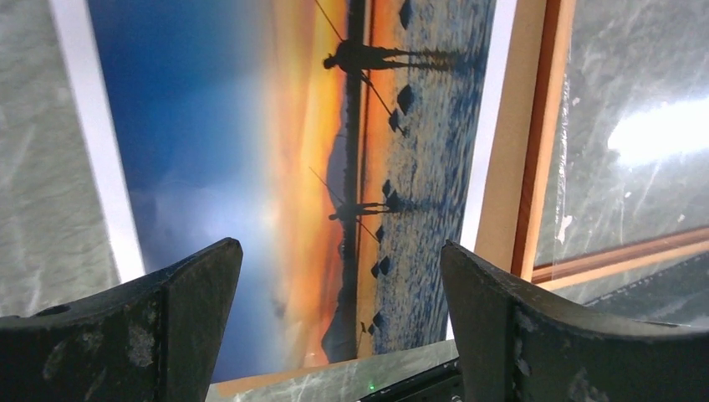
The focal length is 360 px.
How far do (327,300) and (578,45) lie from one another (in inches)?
12.17

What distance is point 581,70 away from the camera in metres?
0.314

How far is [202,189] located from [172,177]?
0.021 metres

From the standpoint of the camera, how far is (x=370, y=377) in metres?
0.383

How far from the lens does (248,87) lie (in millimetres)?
242

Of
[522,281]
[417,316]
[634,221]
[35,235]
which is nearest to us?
[522,281]

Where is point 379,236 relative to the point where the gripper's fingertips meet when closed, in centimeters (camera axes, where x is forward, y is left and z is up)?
(16.5, -2.8, -1.1)

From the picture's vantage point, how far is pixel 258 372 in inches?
13.11

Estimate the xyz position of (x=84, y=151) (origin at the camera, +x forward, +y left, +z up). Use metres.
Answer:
(0.232, 0.175, 0.034)

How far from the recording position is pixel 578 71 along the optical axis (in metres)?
0.314

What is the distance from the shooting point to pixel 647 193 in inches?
15.65

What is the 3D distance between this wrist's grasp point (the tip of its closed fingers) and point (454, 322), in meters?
0.053

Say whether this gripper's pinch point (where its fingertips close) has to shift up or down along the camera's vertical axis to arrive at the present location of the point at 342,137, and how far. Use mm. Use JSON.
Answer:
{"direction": "up", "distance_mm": 67}

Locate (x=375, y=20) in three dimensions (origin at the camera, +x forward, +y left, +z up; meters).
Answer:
(0.249, -0.015, 0.126)

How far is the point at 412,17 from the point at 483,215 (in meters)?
0.183

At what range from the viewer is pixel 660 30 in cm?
32.2

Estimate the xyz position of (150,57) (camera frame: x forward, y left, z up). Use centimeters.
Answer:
(22.1, 12.6, 9.0)

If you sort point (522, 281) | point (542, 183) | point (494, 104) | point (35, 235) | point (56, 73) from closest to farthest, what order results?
point (522, 281)
point (56, 73)
point (35, 235)
point (494, 104)
point (542, 183)

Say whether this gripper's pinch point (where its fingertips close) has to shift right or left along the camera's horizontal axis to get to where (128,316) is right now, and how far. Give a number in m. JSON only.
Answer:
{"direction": "left", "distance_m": 0.041}

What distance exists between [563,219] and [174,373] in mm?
390

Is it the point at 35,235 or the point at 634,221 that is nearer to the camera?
the point at 35,235

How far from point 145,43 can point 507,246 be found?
0.344 metres

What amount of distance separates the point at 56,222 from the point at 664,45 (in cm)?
52.0

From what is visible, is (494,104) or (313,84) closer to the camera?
(313,84)

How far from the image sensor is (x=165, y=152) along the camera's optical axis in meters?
0.244

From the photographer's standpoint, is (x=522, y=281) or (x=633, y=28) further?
(x=633, y=28)

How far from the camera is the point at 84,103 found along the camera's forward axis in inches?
8.69
